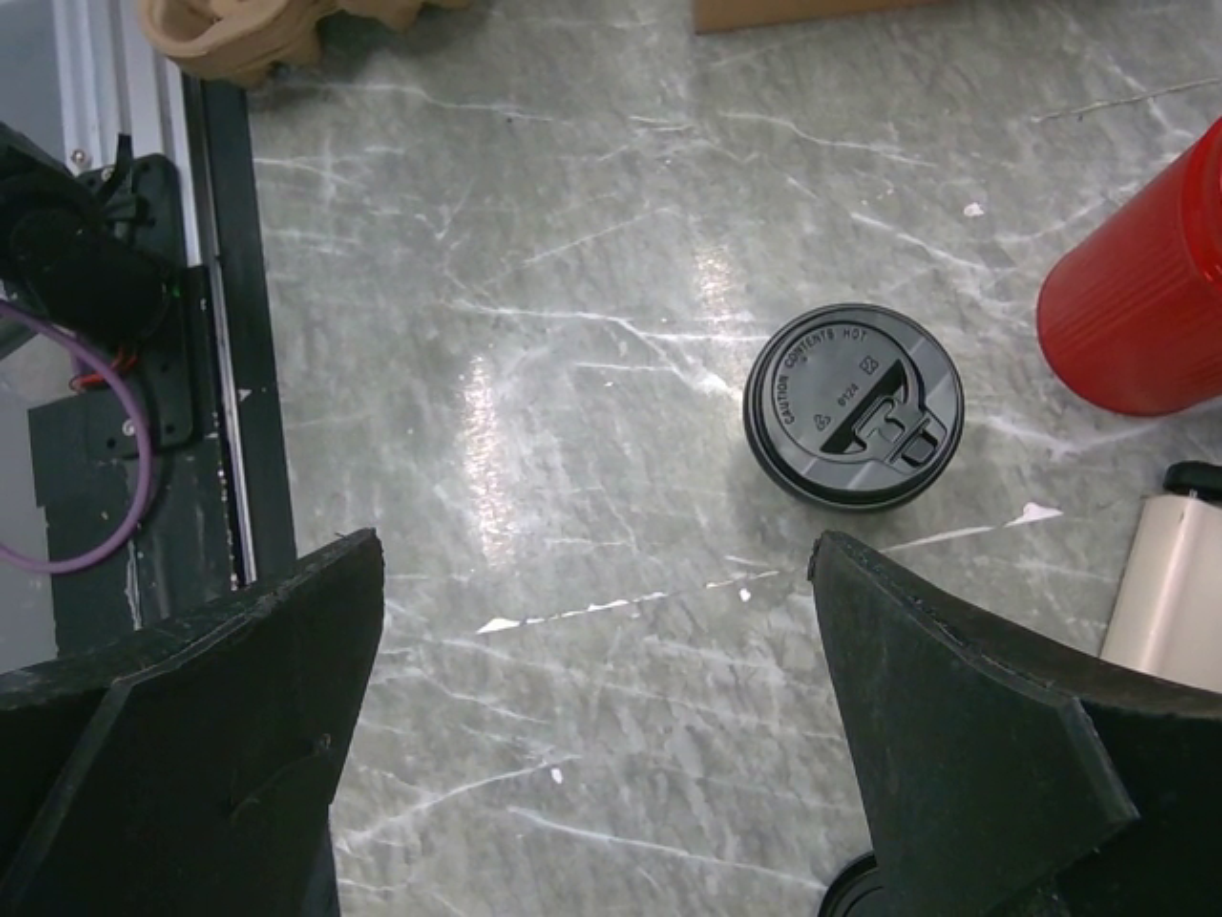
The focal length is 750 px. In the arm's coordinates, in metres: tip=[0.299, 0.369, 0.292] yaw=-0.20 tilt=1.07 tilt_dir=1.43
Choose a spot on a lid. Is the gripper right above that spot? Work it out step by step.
Lid: at (854, 392)
Spot straight below the gripper: (675, 580)
Error right in the image ≈ 0.082 m
Error up in the image ≈ 0.074 m
Image right, in the arm's axes = (cos(yaw), sin(yaw)) = (cos(-0.20), sin(-0.20)) = (0.980, -0.199)
Image up, in the arm's axes = (-sin(yaw), cos(yaw)) = (0.199, 0.980)
Move = error right × image right + error up × image up = 0.082 × (0.980, -0.199) + 0.074 × (0.199, 0.980) = (0.095, 0.056) m
Target = tip + move = (0.299, 0.369) + (0.095, 0.056) = (0.394, 0.425) m
Distance to move = √(0.095² + 0.056²) = 0.110 m
Lined up (within 0.02 m)? 0.110 ≥ 0.02, so no
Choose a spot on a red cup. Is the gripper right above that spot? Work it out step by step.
Red cup: at (1131, 304)
Spot straight below the gripper: (675, 580)
Error right in the image ≈ 0.211 m
Error up in the image ≈ 0.118 m
Image right, in the arm's axes = (cos(yaw), sin(yaw)) = (cos(-0.20), sin(-0.20)) = (0.980, -0.199)
Image up, in the arm's axes = (-sin(yaw), cos(yaw)) = (0.199, 0.980)
Move = error right × image right + error up × image up = 0.211 × (0.980, -0.199) + 0.118 × (0.199, 0.980) = (0.230, 0.074) m
Target = tip + move = (0.299, 0.369) + (0.230, 0.074) = (0.529, 0.443) m
Distance to move = √(0.230² + 0.074²) = 0.242 m
Lined up (within 0.02 m)? 0.242 ≥ 0.02, so no
